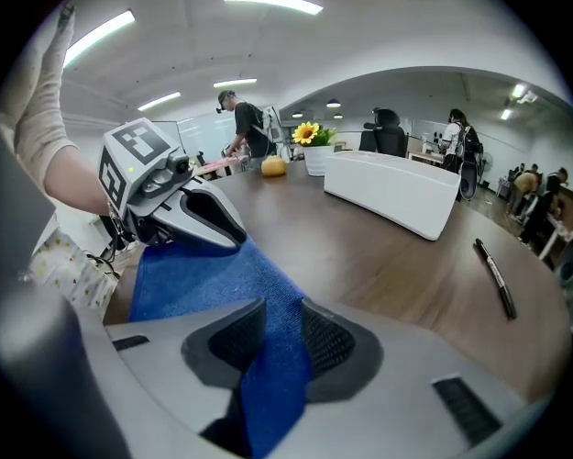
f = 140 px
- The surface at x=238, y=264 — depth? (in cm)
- approximately 15.1 centimeters
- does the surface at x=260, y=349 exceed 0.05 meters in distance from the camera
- yes
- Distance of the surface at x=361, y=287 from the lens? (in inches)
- approximately 4.7 inches
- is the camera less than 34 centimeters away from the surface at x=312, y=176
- no
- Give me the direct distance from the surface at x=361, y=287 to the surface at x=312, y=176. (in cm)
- approximately 41.7 centimeters
